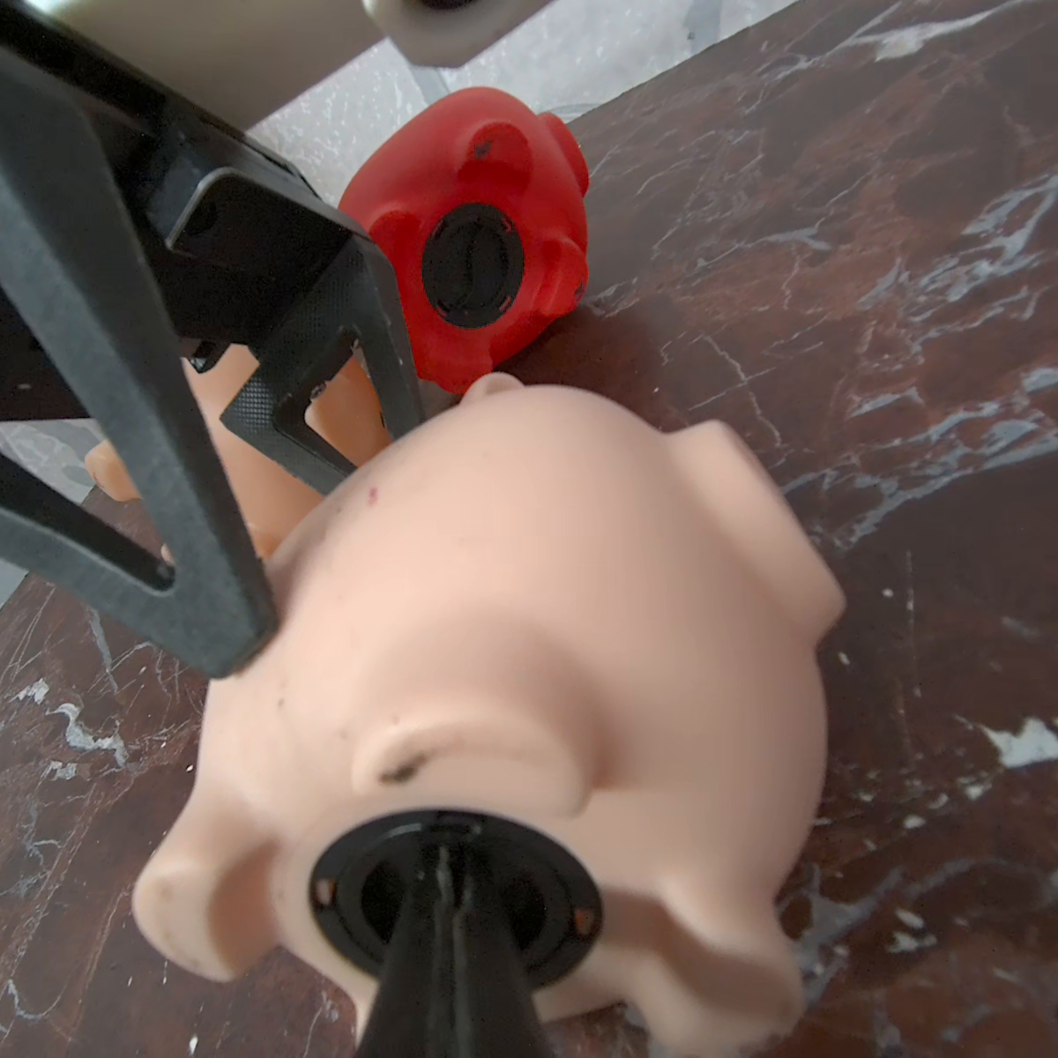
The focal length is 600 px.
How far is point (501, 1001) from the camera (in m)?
0.064
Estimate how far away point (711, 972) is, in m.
0.082
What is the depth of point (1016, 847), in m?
0.106
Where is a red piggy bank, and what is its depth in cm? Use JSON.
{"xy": [462, 196], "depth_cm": 23.0}
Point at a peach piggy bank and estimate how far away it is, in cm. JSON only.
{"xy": [562, 597], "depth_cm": 7.7}
